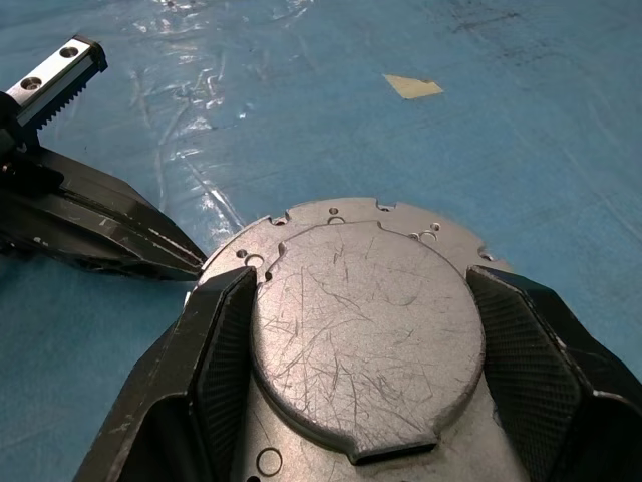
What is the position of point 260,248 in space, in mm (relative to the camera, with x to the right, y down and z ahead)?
(-16, 2, 112)

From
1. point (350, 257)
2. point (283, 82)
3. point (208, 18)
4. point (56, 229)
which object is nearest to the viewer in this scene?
point (350, 257)

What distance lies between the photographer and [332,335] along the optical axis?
8.8 centimetres

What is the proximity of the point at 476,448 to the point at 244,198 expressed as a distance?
14.1cm

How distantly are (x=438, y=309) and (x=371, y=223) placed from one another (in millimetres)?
31

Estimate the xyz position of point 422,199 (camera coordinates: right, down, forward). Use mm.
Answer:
(48, -19, 180)

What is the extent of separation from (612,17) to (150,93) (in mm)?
315

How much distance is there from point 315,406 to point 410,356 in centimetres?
2.3

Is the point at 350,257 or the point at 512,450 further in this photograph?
the point at 350,257

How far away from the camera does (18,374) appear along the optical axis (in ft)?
0.458

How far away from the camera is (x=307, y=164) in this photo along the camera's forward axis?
0.197 m

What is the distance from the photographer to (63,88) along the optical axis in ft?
0.497

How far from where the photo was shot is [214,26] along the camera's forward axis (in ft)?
0.947

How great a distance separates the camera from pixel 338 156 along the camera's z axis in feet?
0.653

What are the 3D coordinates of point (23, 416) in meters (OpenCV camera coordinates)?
(-0.098, 0.058, 0.131)

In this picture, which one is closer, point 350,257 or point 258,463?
point 258,463

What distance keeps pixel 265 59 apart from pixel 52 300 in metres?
0.188

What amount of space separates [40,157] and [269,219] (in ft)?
0.295

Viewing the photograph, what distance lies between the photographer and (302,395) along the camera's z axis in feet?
0.257

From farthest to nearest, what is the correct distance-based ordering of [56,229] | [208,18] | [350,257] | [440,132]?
[208,18]
[440,132]
[56,229]
[350,257]

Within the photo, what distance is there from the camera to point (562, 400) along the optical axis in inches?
2.51

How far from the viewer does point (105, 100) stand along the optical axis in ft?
0.782

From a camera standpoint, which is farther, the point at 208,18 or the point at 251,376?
the point at 208,18
